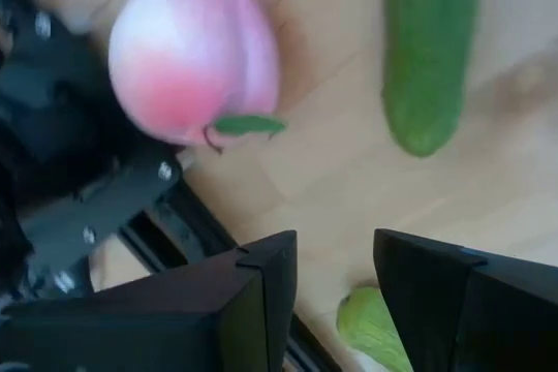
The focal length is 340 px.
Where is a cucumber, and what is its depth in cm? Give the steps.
Pixel: (429, 71)
Opposite edges: (383, 76), (463, 79)
Size in the image = sqrt((463 - 383)^2 + (79 - 76)^2) = 80 px
Real size: about 3.9 cm
Distance from the camera = focal length * real size / size in the image = 340 * 3.9 / 80 = 16.6 cm
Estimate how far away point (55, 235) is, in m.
0.25
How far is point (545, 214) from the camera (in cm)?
18.1
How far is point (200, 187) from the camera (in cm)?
26.0
